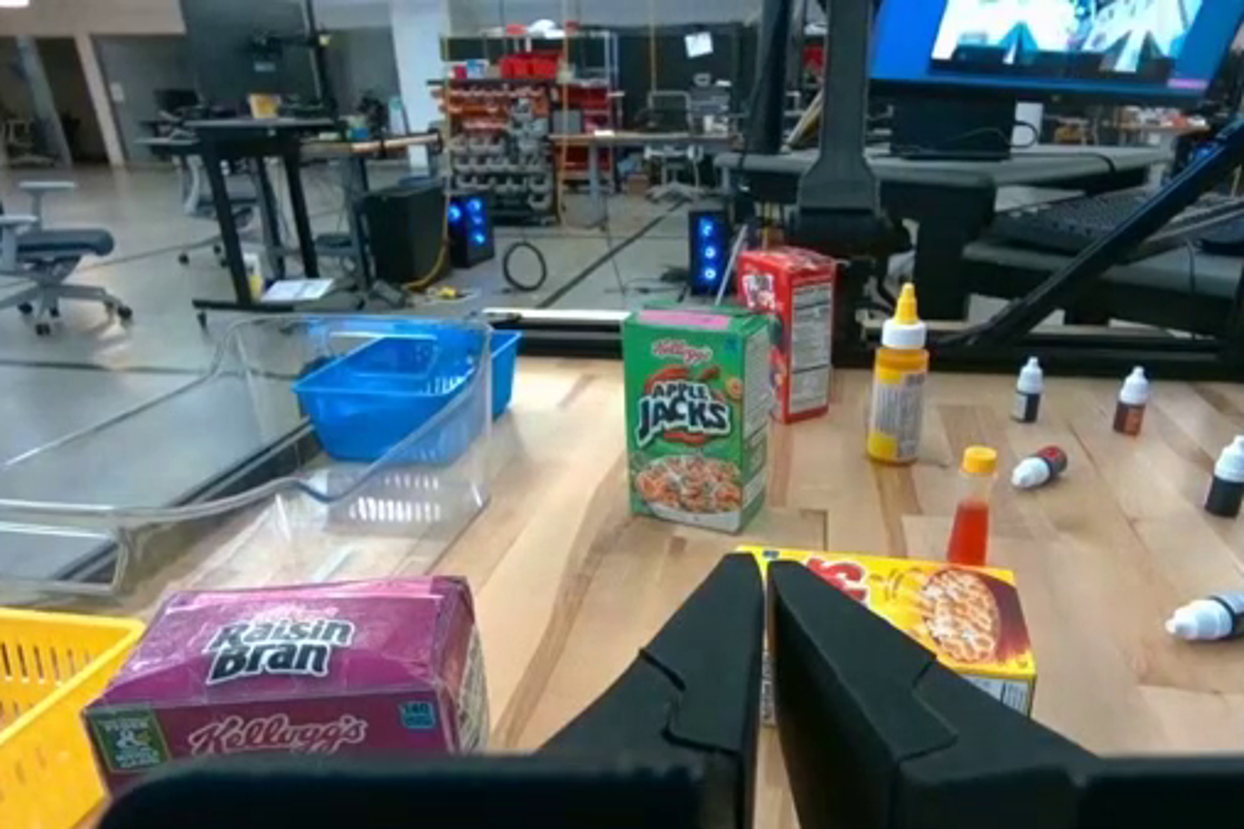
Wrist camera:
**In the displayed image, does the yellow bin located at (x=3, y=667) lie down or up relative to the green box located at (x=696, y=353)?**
down

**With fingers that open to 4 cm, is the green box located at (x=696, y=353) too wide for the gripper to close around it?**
yes

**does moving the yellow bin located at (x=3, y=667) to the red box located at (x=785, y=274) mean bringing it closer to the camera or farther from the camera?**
farther

